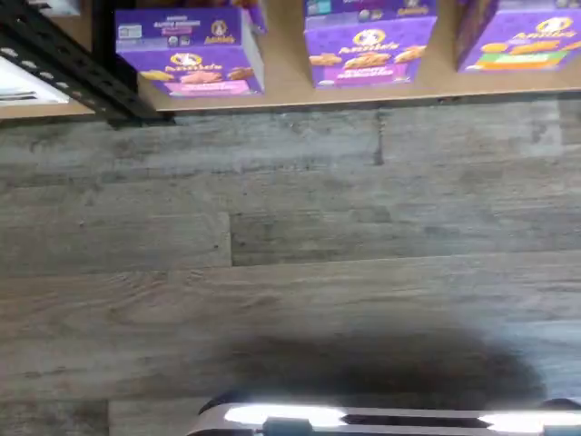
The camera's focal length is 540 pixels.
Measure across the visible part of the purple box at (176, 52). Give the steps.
Real size ~ 17.0 cm
Opposite edges: (120, 54), (258, 51)
Size in the image = sqrt((258 - 120)**2 + (54 - 51)**2) = 138 px
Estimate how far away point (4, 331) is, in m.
0.86
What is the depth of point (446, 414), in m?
0.56
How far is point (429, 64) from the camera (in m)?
0.77
